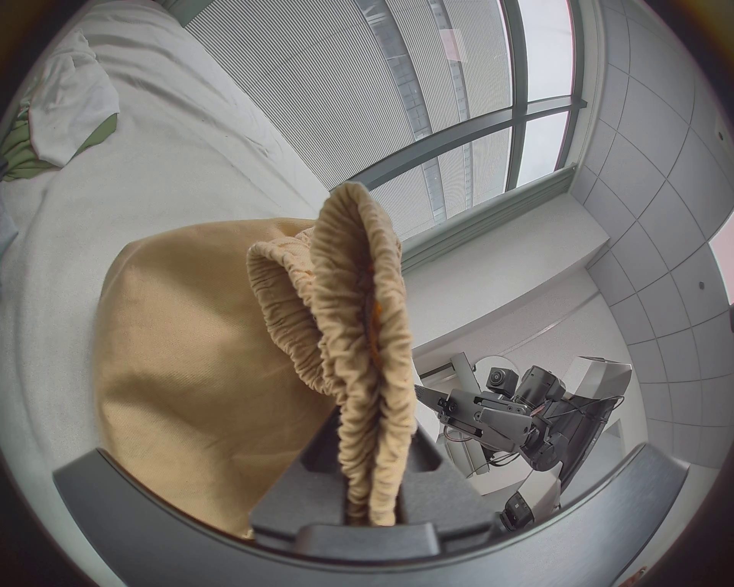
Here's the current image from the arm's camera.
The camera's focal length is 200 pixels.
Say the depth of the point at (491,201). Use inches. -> 60.7
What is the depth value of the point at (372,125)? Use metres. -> 0.955
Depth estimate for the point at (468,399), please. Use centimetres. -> 20.7
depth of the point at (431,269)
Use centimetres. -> 200.2
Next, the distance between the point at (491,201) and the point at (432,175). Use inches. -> 29.0
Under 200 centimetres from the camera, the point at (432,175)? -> yep
